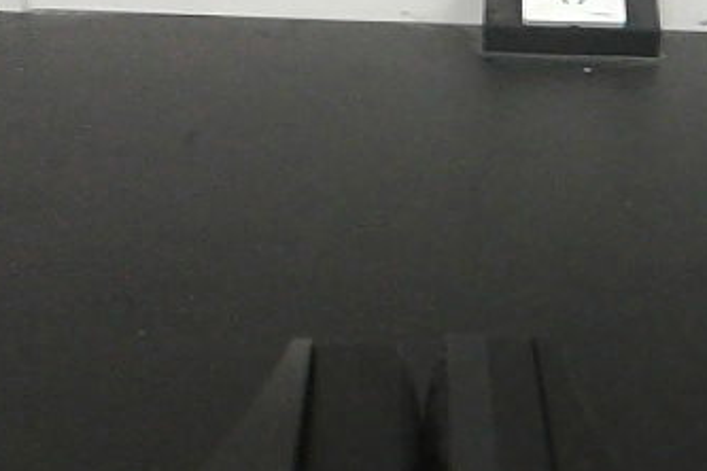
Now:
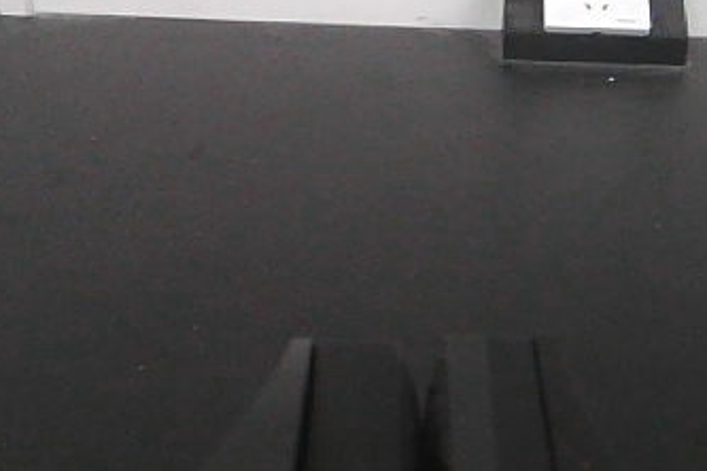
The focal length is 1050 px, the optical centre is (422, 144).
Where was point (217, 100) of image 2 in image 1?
[208, 92]
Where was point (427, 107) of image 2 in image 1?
[411, 97]
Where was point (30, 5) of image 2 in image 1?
[25, 1]
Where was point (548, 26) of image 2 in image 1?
[527, 20]
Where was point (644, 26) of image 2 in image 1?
[619, 19]
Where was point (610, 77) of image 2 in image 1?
[586, 68]
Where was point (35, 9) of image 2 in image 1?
[30, 5]
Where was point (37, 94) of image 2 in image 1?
[33, 86]
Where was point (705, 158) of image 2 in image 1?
[676, 144]
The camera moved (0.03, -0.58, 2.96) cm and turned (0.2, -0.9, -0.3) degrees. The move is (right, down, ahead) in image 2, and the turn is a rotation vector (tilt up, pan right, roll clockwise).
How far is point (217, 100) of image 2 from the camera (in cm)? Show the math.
In image 1: (208, 92)
Lens distortion: small
Without the rotation = (208, 92) rotated by (-0.2, 0.9, 0.3) degrees = (225, 95)
Parallax in x = 225 - 217 = 8 px, too small to triangulate
Depth ≈ 72.5 cm
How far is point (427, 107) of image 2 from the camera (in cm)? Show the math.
In image 1: (411, 97)
Lens distortion: small
Without the rotation = (411, 97) rotated by (-0.2, 0.9, 0.3) degrees = (428, 101)
Parallax in y = 101 - 107 = -6 px, too small to triangulate
Depth ≈ 72.3 cm
